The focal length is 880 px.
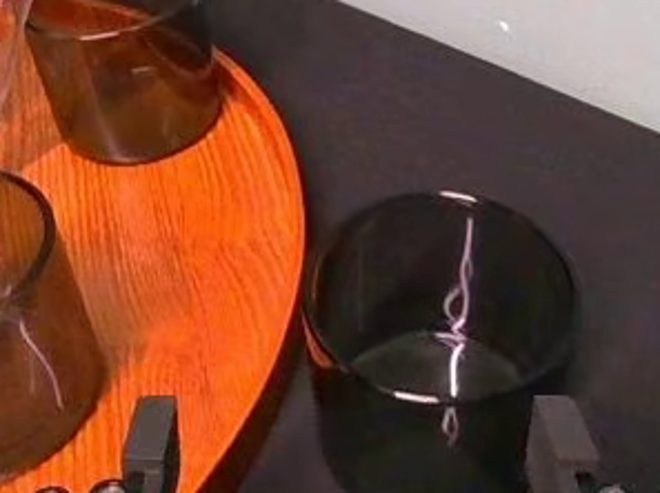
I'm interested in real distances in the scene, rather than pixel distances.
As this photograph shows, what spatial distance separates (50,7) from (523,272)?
208 millimetres

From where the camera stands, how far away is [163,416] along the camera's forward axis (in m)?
0.170

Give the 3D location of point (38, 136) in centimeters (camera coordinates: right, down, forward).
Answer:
(-11.7, -4.4, 34.8)

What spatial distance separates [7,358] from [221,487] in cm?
6.4

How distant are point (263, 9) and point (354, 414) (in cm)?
27.3

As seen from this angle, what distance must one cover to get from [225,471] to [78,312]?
0.196 feet

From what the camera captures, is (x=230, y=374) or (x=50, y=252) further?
(x=230, y=374)

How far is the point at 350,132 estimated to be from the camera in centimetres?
35.4

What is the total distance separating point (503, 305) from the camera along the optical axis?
25.1 centimetres

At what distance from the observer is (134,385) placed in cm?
26.4

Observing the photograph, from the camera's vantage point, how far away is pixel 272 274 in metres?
0.291

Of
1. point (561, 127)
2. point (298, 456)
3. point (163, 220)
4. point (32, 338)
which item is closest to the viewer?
point (32, 338)

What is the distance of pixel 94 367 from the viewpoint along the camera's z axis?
257 millimetres

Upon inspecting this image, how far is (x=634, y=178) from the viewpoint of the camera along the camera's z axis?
1.069 ft

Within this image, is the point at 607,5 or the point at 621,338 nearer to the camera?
the point at 621,338

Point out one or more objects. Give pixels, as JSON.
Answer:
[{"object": "glass", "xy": [445, 345]}]

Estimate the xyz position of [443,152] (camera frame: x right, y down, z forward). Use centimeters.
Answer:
(4.4, -3.7, 34.1)

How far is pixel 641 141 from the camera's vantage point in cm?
34.2
